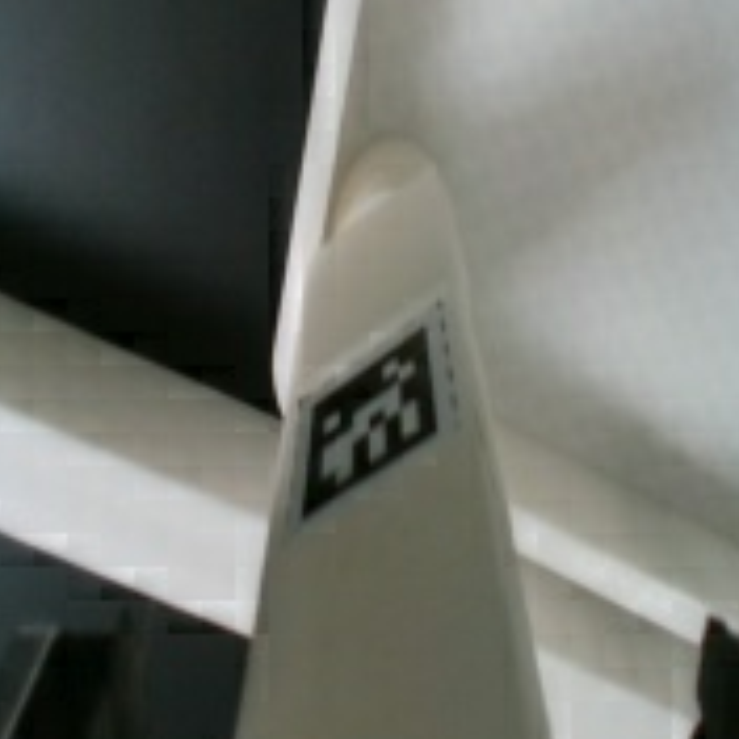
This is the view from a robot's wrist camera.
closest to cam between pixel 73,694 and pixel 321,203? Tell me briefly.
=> Comparing pixel 73,694 with pixel 321,203, the nearer to the camera is pixel 73,694.
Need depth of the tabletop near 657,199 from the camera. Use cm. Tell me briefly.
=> From the viewpoint of this photo, the tabletop near 657,199 is 17.0 cm away.
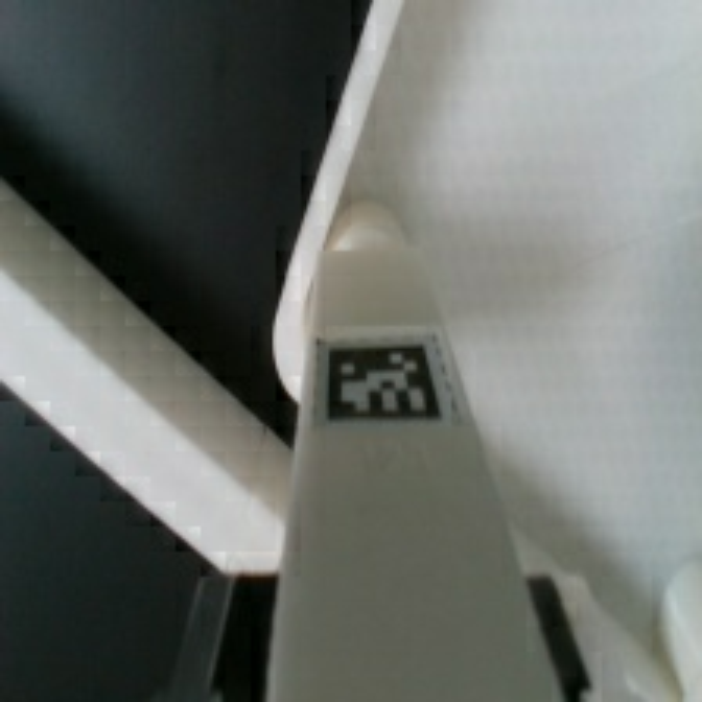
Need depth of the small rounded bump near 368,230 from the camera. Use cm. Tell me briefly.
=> From the viewpoint of this photo, the small rounded bump near 368,230 is 16.2 cm away.
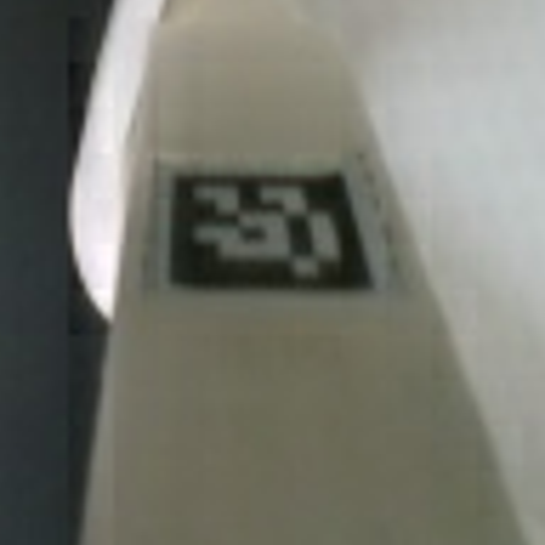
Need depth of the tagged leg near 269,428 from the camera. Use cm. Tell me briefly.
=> From the viewpoint of this photo, the tagged leg near 269,428 is 7.5 cm away.
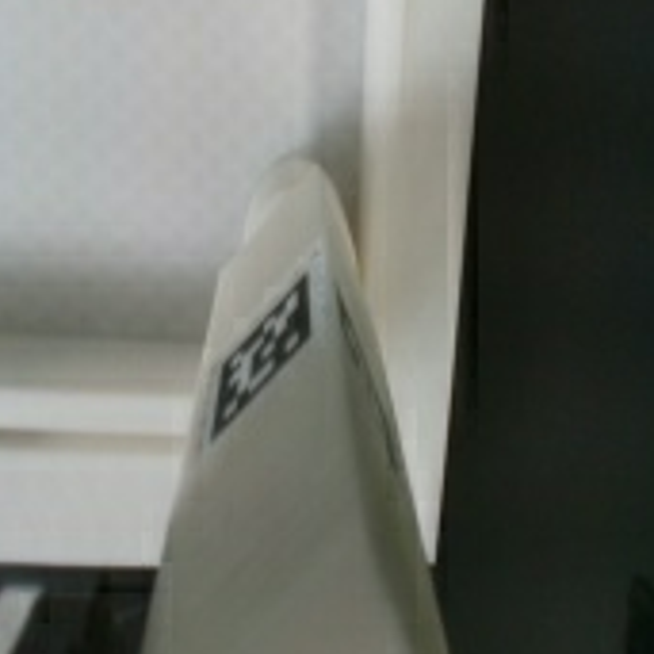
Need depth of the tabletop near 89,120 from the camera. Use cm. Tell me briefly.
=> From the viewpoint of this photo, the tabletop near 89,120 is 17.8 cm away.
